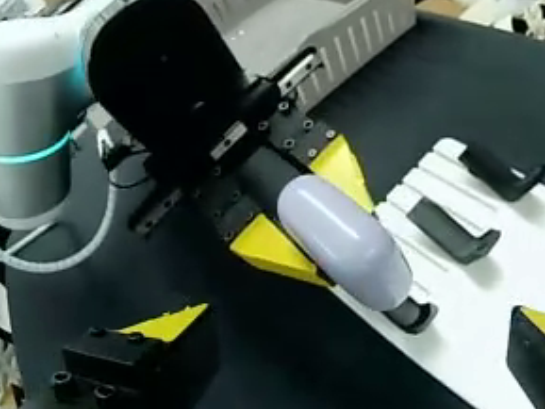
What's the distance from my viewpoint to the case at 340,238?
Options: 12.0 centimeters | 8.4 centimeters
12.0 centimeters
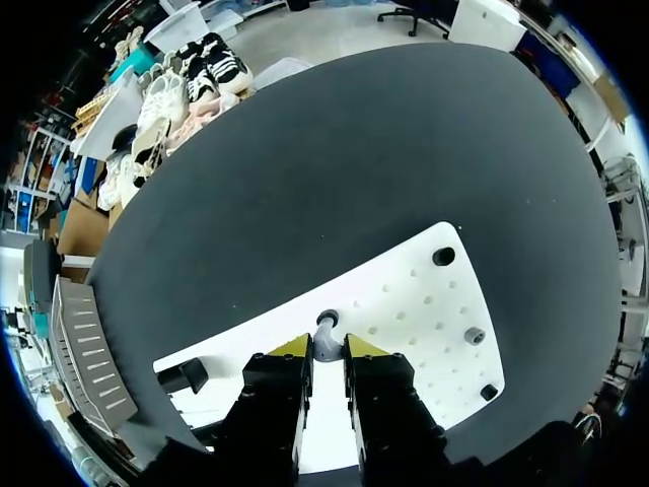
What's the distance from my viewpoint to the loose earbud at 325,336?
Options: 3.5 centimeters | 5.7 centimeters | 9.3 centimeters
9.3 centimeters
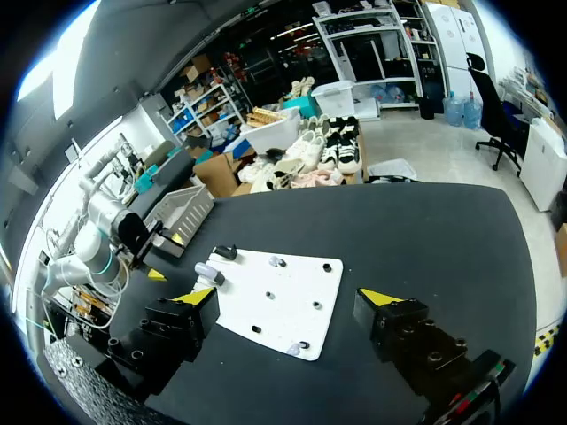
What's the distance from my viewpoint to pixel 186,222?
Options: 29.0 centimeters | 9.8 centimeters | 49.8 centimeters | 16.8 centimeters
49.8 centimeters
